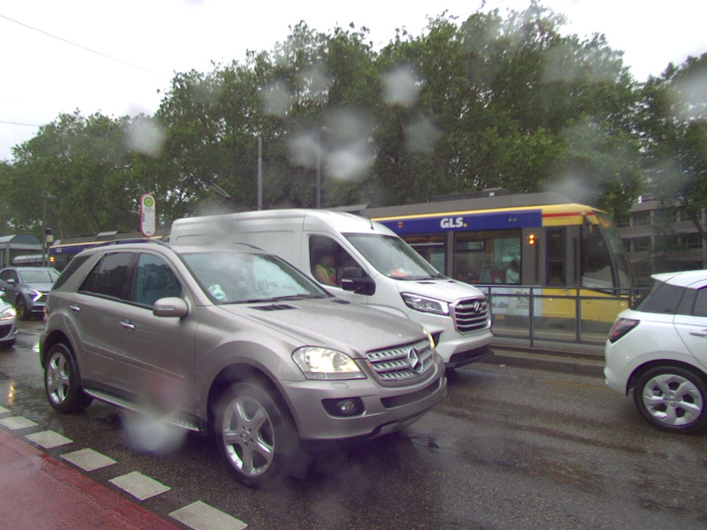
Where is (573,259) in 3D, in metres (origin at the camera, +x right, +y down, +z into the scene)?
(5.45, -0.13, 13.21)

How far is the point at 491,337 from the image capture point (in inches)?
270

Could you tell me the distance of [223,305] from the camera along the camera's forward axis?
381 cm

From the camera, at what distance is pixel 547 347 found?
27.8 feet

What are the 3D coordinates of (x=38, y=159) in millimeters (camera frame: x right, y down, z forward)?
(-41129, -13389, 61703)

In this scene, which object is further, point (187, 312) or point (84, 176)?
point (84, 176)

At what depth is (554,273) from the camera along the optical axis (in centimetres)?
1138

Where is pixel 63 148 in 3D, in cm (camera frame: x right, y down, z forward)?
(-3608, -1411, 5908)

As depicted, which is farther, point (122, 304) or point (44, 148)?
point (44, 148)

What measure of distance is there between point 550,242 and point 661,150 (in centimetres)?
4141

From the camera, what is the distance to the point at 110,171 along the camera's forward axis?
56.9m

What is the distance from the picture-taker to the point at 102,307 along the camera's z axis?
4497mm

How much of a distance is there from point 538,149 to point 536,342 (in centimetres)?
2438

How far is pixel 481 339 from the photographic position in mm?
6633

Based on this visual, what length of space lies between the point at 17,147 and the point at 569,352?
271 ft

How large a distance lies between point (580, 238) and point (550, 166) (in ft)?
60.8

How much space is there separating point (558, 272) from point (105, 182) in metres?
47.8

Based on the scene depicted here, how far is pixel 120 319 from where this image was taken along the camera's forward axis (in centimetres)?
430

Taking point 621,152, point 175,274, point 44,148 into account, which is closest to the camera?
point 175,274

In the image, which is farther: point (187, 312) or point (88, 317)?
point (88, 317)

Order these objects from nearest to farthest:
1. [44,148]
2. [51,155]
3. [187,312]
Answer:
[187,312]
[51,155]
[44,148]

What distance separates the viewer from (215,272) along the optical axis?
5349 millimetres

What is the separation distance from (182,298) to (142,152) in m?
42.7
